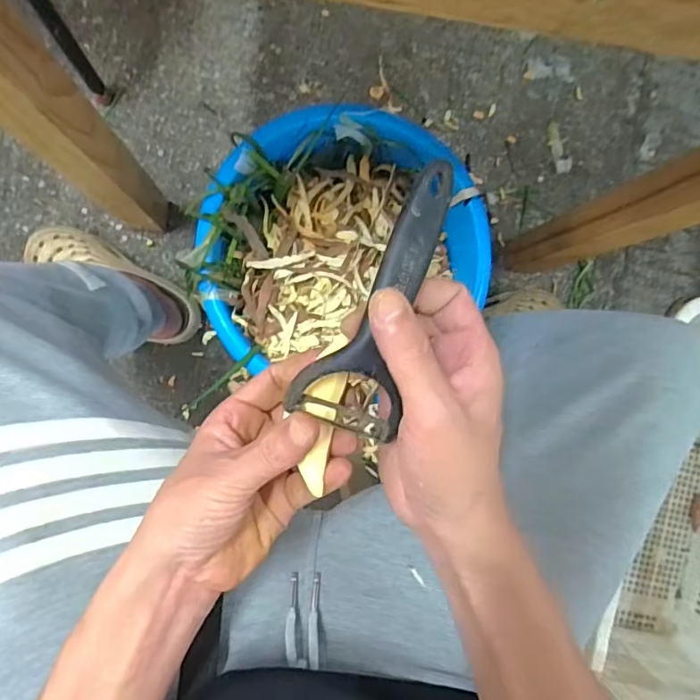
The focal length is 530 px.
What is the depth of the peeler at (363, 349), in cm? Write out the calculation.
Edge pixels: (436, 161), (346, 429)
Physical span ≈ 14.1 cm
Span in the image = √((436 − 346)² + (429 − 161)²) = 283 px
Depth = focal length × physical span ÷ span in the image = 530 × 14.1 ÷ 283 = 26.4 cm
